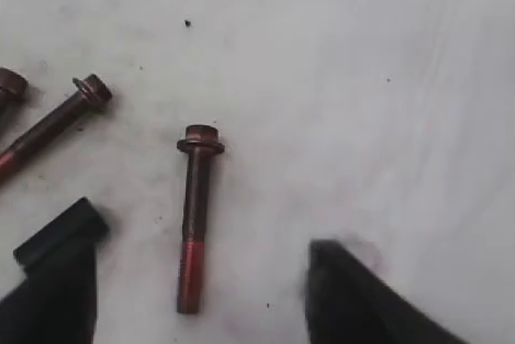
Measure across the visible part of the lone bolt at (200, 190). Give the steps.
True span ≈ 7.4 cm
Opposite edges: (200, 124), (200, 309)
Apparent span = 309 − 124 = 185 px
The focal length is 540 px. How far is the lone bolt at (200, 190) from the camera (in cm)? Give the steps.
Depth = focal length × true span / apparent span = 540 × 7.4 / 185 = 21.6 cm
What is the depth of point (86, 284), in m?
0.108
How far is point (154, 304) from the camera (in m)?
0.212
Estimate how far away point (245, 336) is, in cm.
20.8
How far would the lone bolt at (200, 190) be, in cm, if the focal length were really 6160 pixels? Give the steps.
Depth = focal length × true span / apparent span = 6160 × 7.4 / 185 = 246.4 cm
